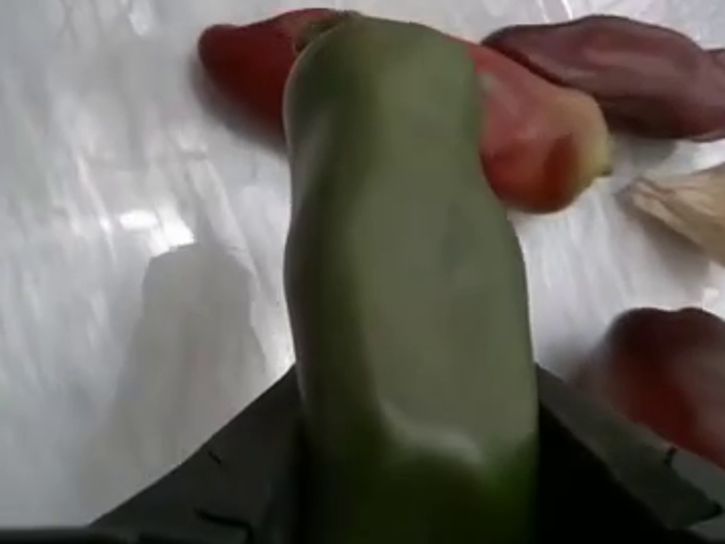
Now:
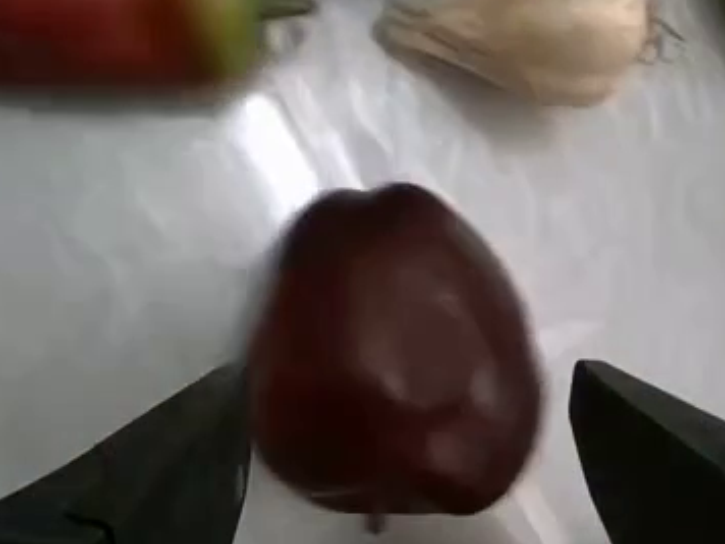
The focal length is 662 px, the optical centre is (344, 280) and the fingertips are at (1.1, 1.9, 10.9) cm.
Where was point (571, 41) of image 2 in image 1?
out of view
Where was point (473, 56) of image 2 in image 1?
[699, 226]
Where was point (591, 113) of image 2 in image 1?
out of view
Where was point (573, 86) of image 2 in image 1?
out of view
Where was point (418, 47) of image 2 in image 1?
[650, 211]
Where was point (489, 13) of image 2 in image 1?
[721, 199]
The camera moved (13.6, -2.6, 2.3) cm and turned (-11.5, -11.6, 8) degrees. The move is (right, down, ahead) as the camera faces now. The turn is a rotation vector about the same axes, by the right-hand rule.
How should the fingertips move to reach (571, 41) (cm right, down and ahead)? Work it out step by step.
In image 1: out of view, so can't triangulate
Depth ≈ 16.4 cm
Right of the camera = (x − centre x) × depth ÷ focal length = (571 − 344) × 16.4 ÷ 662 = 5.6 cm
Down from the camera = (y − centre y) × depth ÷ focal length = (41 − 280) × 16.4 ÷ 662 = -5.9 cm
Offset = (right, down, depth) − fingertips = (5.6, -5.9, 16.4) − (1.1, 1.9, 10.9) = (4.5, -7.8, 5.5) cm
Is that point where the fingertips would close? no
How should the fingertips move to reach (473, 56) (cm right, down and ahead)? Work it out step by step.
In image 1: (699, 226)
Lens distortion: small
With the camera's turn undone = (699, 226) rotated by (11.5, 11.6, -8) degrees = (896, -2)
Disparity in x = 896 − 473 = 423 px
Pixels from centre = 896 − 344 = 552 px
Depth = (focal length × move right − pixels from centre × move ahead) ÷ disparity = (662 × 13.6 − 552 × 2.3) ÷ 423 = (9003.2 − 1269.6) ÷ 423 = 7733.6 ÷ 423 = 18.3 cm
Right of the camera = (x − centre x) × depth ÷ focal length = (473 − 344) × 18.3 ÷ 662 = 3.6 cm
Down from the camera = (y − centre y) × depth ÷ focal length = (56 − 280) × 18.3 ÷ 662 = -6.2 cm
Offset = (right, down, depth) − fingertips = (3.6, -6.2, 18.3) − (1.1, 1.9, 10.9) = (2.5, -8.1, 7.4) cm
Is that point where the fingertips would close? no
